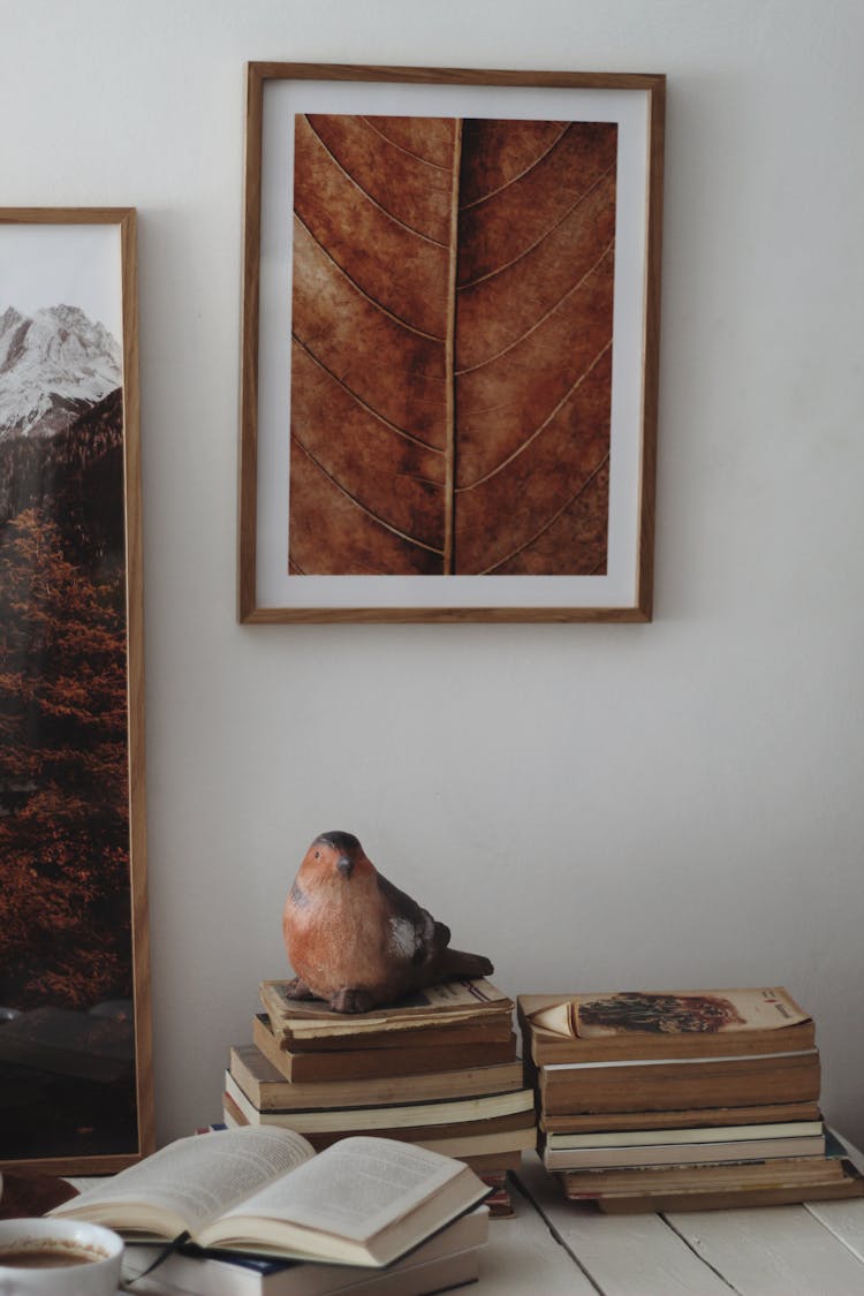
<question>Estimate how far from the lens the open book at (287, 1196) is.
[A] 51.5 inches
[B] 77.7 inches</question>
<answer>A</answer>
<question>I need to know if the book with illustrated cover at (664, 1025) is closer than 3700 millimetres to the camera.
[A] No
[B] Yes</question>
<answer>B</answer>
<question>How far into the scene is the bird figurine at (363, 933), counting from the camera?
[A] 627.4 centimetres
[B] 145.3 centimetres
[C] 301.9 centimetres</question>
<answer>B</answer>
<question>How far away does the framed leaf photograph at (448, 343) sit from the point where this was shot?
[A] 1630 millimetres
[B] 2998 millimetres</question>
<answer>A</answer>
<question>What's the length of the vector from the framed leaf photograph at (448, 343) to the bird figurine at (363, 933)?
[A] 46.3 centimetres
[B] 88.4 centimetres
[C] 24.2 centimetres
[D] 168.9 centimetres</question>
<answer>A</answer>
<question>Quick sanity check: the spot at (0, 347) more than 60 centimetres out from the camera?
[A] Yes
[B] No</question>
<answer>A</answer>
